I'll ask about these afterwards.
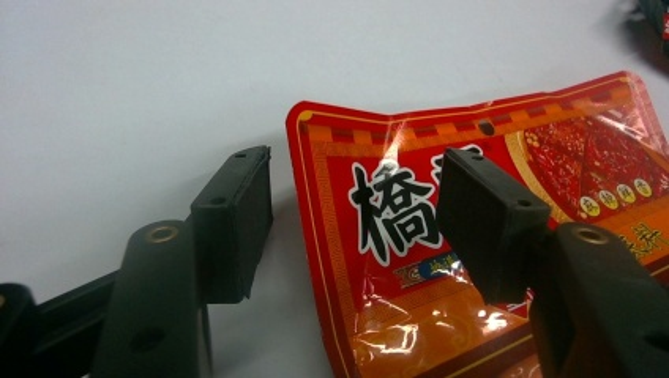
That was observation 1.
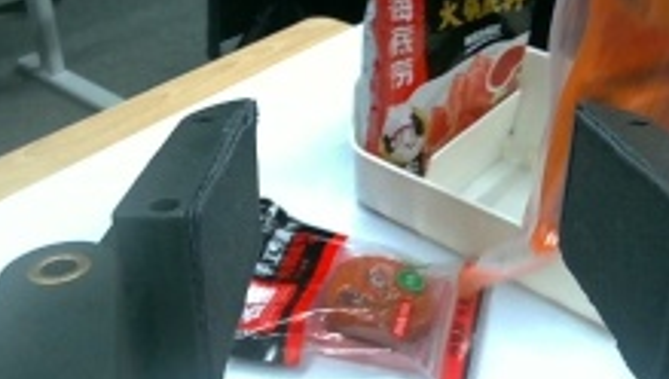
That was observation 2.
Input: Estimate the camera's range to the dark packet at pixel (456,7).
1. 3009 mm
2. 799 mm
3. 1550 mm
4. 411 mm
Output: 4. 411 mm
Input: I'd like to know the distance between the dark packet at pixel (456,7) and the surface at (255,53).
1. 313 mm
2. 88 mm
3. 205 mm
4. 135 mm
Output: 1. 313 mm
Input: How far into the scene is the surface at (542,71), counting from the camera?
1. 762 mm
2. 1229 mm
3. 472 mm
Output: 3. 472 mm
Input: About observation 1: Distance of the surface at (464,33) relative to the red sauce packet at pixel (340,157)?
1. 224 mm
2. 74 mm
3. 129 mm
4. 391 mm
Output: 3. 129 mm
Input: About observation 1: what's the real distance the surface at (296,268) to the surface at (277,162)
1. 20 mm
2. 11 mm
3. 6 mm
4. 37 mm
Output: 4. 37 mm
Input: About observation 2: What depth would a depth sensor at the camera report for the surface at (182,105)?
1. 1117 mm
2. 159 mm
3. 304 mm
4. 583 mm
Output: 4. 583 mm
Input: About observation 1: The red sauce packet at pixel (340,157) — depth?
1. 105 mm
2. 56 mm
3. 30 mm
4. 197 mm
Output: 1. 105 mm
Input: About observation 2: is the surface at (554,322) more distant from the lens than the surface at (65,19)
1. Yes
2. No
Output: 2. No
